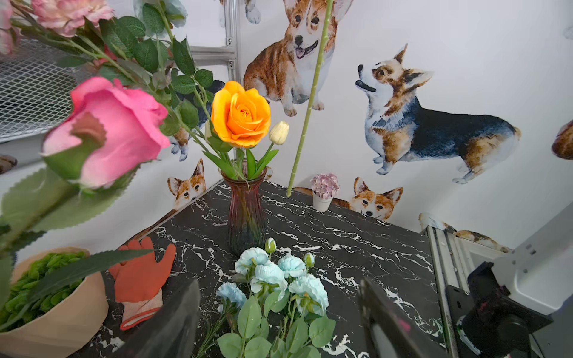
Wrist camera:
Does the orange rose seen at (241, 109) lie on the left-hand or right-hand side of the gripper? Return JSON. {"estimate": "left"}
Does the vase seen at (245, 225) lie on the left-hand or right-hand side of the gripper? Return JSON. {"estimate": "left"}
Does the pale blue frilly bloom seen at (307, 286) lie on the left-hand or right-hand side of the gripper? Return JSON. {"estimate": "right"}
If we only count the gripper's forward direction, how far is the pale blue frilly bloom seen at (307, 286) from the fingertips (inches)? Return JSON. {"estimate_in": 7.2}
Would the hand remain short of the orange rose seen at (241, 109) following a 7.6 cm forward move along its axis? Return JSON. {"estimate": true}
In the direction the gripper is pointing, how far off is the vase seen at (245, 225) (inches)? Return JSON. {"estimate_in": 11.5}
